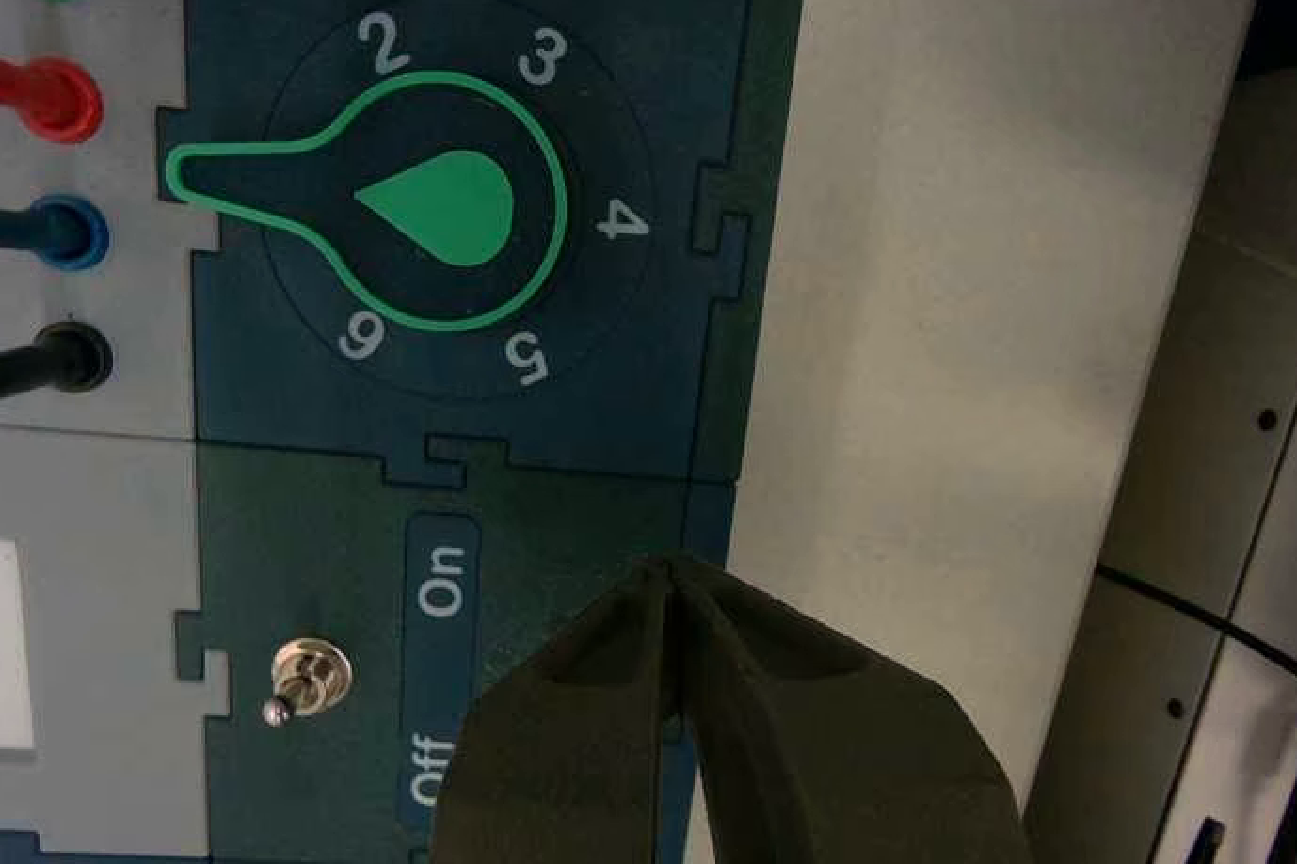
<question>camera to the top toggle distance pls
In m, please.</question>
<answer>0.172</answer>
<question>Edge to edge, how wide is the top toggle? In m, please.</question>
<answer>0.017</answer>
